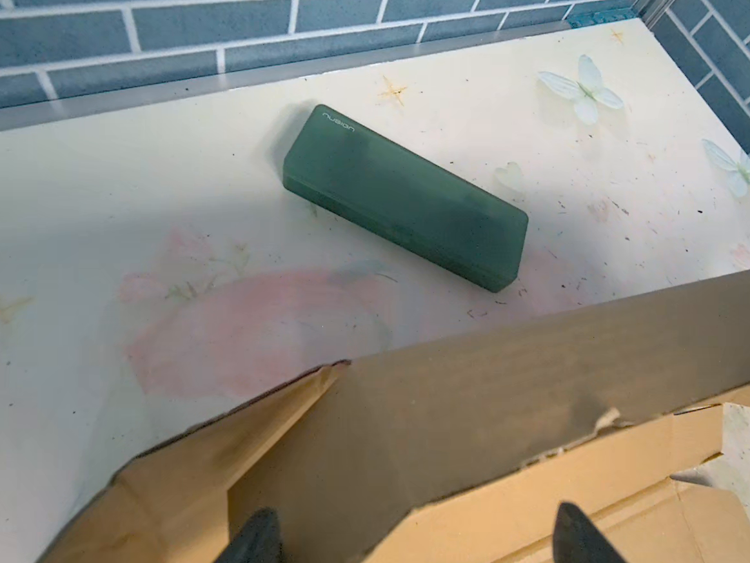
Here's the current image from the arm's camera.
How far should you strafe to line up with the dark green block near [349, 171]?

Left: 45 millimetres

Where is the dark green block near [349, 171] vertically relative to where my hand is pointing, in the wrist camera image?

Up: 3 millimetres

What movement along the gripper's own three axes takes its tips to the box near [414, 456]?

Right: 1 millimetre / up: 10 millimetres / forward: 8 millimetres

